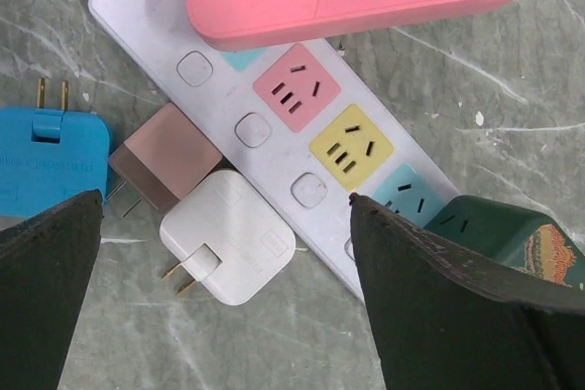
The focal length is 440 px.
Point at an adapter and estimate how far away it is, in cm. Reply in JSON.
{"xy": [163, 158], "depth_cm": 21.9}
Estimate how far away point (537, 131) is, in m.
0.267
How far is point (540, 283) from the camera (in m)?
0.077
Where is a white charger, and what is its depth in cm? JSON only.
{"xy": [229, 239], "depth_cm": 23.3}
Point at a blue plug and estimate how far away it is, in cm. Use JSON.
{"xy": [45, 145], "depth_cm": 22.3}
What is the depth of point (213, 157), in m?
0.223
